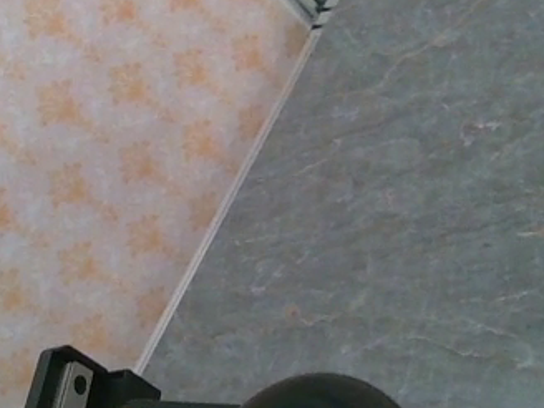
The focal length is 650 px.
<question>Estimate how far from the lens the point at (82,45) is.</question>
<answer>73 cm</answer>
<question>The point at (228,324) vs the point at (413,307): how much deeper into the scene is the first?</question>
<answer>13 cm</answer>
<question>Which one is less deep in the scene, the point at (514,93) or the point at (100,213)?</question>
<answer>the point at (514,93)</answer>
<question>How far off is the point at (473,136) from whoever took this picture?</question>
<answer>59 cm</answer>
